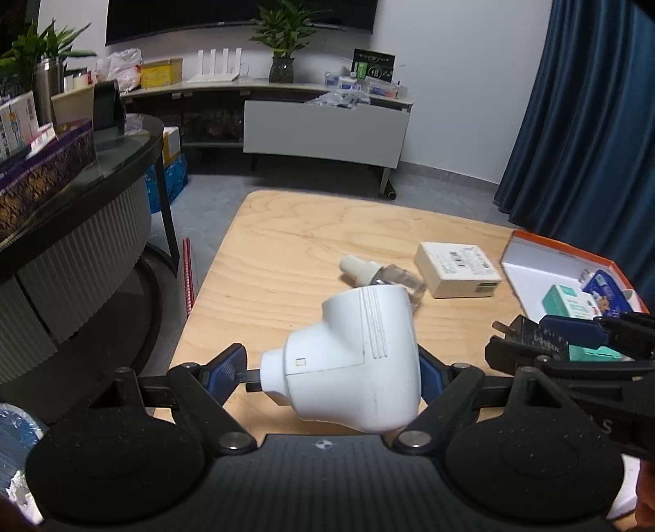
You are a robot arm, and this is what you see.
The image puts the white plug at a depth of 10.6 cm.
The real width of the white plug is roughly 6.2 cm.
